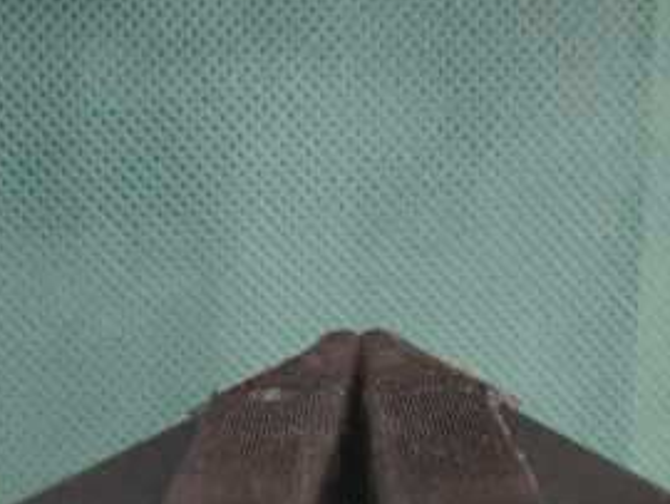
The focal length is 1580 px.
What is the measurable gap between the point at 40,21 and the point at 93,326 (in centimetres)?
4.0

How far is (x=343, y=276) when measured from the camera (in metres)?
0.20

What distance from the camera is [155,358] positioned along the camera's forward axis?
206mm

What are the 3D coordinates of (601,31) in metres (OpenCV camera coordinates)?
(0.032, -0.027, 0.193)

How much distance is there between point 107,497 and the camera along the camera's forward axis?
0.10 metres

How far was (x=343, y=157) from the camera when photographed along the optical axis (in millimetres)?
197

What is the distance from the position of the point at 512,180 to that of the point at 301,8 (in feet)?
0.11

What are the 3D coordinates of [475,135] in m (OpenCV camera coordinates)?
(0.017, -0.015, 0.197)

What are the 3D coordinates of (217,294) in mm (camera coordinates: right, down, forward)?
(-15, 5, 203)

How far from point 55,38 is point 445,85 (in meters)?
0.05

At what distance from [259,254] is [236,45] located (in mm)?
27

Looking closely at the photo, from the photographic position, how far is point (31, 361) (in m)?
0.20

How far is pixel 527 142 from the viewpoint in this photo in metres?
0.20

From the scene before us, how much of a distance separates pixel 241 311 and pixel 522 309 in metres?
0.04

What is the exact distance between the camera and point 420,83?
195mm

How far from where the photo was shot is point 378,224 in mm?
201

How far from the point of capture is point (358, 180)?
19.9cm

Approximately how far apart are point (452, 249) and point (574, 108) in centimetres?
2.3
